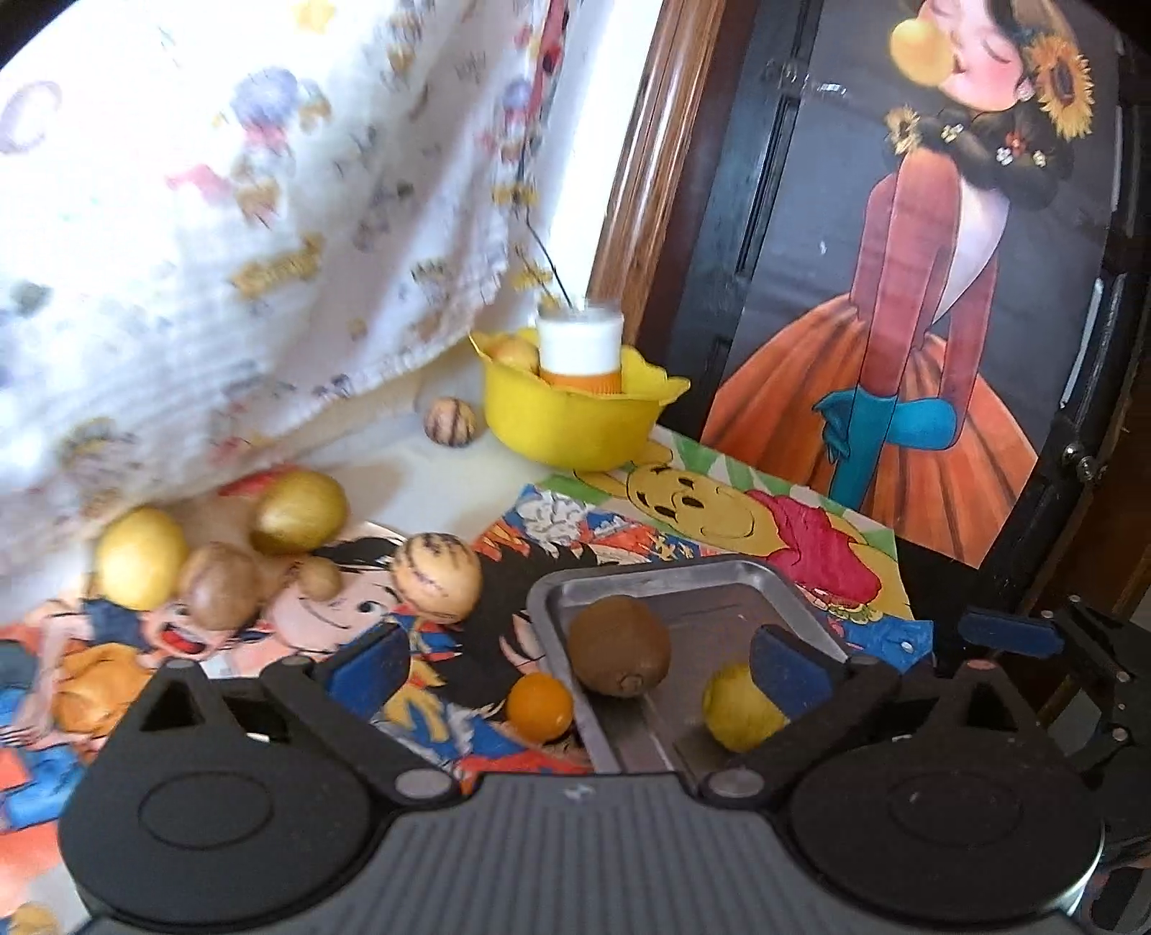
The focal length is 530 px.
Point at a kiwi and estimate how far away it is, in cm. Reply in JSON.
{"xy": [617, 644], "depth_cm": 27.1}
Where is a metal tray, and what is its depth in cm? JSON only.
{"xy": [713, 605], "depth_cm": 37.0}
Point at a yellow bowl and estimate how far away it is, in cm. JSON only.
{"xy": [573, 430], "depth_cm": 47.0}
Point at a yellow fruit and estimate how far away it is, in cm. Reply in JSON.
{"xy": [142, 553], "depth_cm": 21.2}
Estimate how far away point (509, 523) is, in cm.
41.5
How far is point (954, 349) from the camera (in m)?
0.669
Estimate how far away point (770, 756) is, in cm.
6.5
